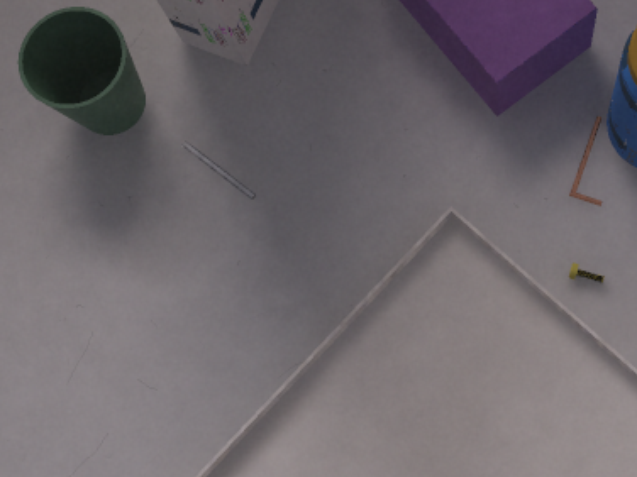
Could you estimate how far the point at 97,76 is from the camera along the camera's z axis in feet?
3.181

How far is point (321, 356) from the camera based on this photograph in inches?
35.23

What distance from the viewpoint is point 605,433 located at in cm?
85.4

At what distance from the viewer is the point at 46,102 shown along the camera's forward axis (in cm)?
87.4

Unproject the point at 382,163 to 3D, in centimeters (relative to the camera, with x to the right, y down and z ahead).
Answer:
(4.7, -5.6, 92.6)

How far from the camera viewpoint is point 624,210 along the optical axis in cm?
89.2

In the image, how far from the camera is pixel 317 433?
0.882 metres

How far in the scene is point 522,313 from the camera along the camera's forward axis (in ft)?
2.893

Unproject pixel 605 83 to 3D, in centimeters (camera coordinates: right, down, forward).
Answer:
(21.3, -11.5, 91.7)

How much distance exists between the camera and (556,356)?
87.1 cm
